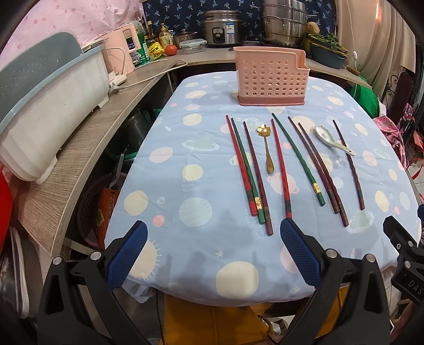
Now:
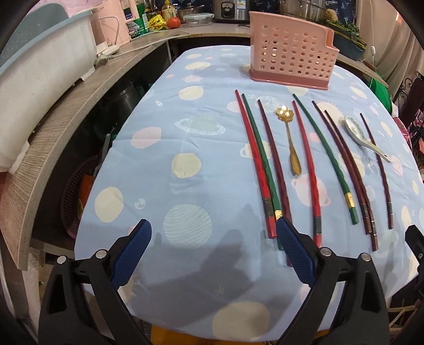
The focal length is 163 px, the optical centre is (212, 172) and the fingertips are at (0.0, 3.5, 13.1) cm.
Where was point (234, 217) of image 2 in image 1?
[227, 202]
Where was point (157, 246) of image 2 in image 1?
[174, 226]
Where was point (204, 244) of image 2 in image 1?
[207, 222]
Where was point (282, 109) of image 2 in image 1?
[261, 127]
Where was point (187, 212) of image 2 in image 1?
[195, 202]
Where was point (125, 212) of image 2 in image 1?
[150, 206]
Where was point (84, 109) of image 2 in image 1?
[110, 133]
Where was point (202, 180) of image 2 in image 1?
[204, 181]
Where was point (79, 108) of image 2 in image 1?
[106, 131]
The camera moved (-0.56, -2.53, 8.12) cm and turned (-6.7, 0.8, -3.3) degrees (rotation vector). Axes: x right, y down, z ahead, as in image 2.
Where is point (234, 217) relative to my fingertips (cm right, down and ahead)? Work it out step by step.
Same point in image 1: (227, 202)
Lens distortion: small
Without the rotation = (227, 202) rotated by (6.7, -0.8, 3.3) degrees = (223, 183)
Parallax in y = 183 - 217 = -34 px
Pixels from centre = 183 - 172 = 11 px
Depth = (focal length * move down - pixels from centre * move ahead) / parallax = (163 * (-2.53) - 11 * 8.12) / (-34) = (-412.39 - 89.32) / (-34) = -501.71 / (-34) = 14.8 cm
Right of the camera = (x - centre x) * depth / focal length = (234 - 212) * 14.8 / 163 = 2.0 cm
Down from the camera = (y - centre y) * depth / focal length = (217 - 172) * 14.8 / 163 = 4.1 cm
From the fingertips = (right, down, depth) - fingertips = (2.0, 4.1, 14.8) - (0.0, 3.5, 13.1) = (2.0, 0.6, 1.7) cm
Between the fingers? maybe
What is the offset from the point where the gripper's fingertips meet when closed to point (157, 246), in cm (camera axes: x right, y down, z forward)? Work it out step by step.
Same point in image 1: (174, 226)
Lens distortion: too large to triangulate
Depth ~ 14.2 cm
Right of the camera ~ -5.4 cm
Down from the camera ~ 7.4 cm
From the fingertips = (right, down, depth) - fingertips = (-5.4, 7.4, 14.2) - (0.0, 3.5, 13.1) = (-5.4, 3.9, 1.1) cm
Between the fingers? no
